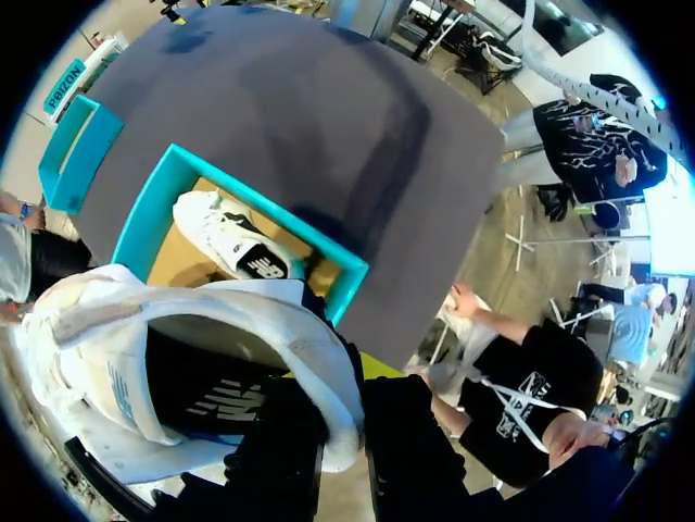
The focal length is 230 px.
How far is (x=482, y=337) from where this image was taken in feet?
2.44

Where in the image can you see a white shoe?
(103,358)

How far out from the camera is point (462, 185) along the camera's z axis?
0.50m

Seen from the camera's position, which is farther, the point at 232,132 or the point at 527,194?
the point at 527,194

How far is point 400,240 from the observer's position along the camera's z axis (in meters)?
0.47

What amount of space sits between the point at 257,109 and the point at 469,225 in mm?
574

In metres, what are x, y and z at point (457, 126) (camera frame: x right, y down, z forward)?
(0.312, -0.388, 0.498)

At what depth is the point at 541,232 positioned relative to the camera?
157.7cm

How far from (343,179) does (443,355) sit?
4.557 feet

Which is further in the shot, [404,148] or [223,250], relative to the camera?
[404,148]

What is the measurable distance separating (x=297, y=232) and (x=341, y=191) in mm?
144

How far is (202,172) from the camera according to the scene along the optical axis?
318 millimetres

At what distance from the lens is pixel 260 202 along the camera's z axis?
11.70 inches

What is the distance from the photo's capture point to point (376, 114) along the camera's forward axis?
1.491 ft

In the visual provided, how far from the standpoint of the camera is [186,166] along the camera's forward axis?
1.041 feet

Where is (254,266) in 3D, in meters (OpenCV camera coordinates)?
(-0.152, 0.001, 0.363)

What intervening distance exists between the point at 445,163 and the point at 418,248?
0.23 metres

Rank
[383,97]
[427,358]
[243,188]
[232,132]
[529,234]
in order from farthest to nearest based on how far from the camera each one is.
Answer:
[529,234], [427,358], [383,97], [232,132], [243,188]

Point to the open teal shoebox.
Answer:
(136, 212)
